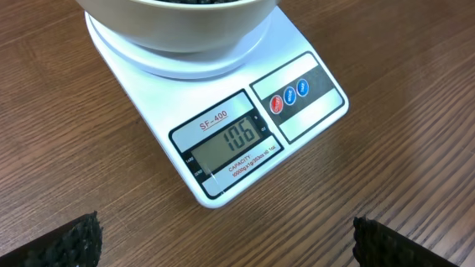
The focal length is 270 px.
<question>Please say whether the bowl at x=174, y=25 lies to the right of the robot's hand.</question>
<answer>no</answer>
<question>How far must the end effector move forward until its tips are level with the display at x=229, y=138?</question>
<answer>0.105 meters</answer>
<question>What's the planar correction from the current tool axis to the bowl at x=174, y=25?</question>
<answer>left: 0.029 meters and up: 0.062 meters</answer>
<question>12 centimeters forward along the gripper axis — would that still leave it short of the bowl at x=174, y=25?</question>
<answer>no</answer>
